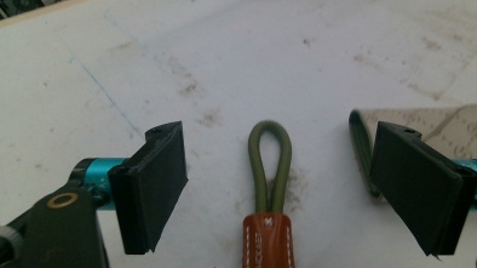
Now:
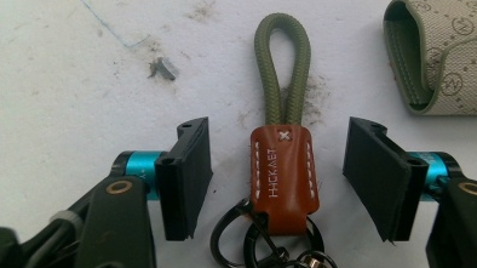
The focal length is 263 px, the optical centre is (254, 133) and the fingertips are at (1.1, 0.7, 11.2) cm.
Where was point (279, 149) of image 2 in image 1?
[264, 233]
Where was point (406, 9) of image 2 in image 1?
[360, 119]
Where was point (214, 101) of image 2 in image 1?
[217, 191]
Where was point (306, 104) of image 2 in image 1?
[288, 193]
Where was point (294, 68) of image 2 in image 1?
[279, 162]
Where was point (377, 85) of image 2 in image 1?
[345, 176]
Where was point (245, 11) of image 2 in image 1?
[242, 117]
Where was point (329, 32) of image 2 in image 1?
[307, 132]
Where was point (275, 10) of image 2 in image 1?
[265, 115]
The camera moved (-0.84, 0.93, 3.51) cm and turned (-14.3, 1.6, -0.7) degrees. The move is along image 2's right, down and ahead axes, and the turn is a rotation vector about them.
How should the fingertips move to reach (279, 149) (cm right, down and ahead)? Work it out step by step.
Match in image 1: (264, 233)
Lens distortion: small
With the camera's turn undone = (264, 233) rotated by (14.3, -1.6, 0.7) degrees = (255, 163)
Parallax in x = 255 - 279 = -24 px
Pixels from centre = 255 - 254 = 1 px
Depth = (focal length * move right - pixels from centre * move ahead) / parallax = (263 * (-0.84) - 1 * 3.51) / (-24) = (-220.92 - 3.51) / (-24) = -224.43 / (-24) = 9.4 cm
Right of the camera = (x - centre x) * depth / focal length = (279 - 254) * 9.4 / 263 = 0.9 cm
Down from the camera = (y - centre y) * depth / focal length = (149 - 133) * 9.4 / 263 = 0.6 cm
From the fingertips = (right, down, depth) - fingertips = (0.9, 0.6, 9.4) - (1.1, 0.7, 11.2) = (-0.2, -0.1, -1.8) cm
Between the fingers? yes
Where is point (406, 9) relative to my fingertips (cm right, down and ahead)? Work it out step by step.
Match in image 1: (360, 119)
Lens distortion: small
With the camera's turn undone = (360, 119) rotated by (14.3, -1.6, 0.7) degrees = (357, 53)
Parallax in x = 357 - 406 = -49 px
Pixels from centre = 357 - 254 = 103 px
Depth = (focal length * move right - pixels from centre * move ahead) / parallax = (263 * (-0.84) - 103 * 3.51) / (-49) = (-220.92 - 361.53) / (-49) = -582.45 / (-49) = 11.9 cm
Right of the camera ≈ 7.0 cm
Down from the camera ≈ -5.7 cm
From the fingertips = (right, down, depth) - fingertips = (7.0, -5.7, 11.9) - (1.1, 0.7, 11.2) = (5.9, -6.4, 0.7) cm
Between the fingers? no
